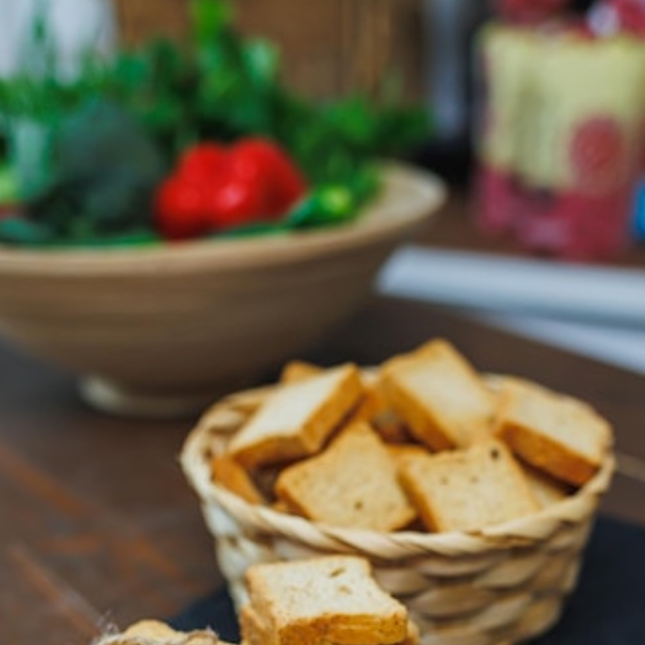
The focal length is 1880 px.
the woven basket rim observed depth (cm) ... 54.4
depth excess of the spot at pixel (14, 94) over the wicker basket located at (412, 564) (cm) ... 22.3
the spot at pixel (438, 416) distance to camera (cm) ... 59.8
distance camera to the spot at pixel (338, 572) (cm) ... 53.1
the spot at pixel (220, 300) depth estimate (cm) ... 70.2
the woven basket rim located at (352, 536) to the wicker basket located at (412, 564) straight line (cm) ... 2.0
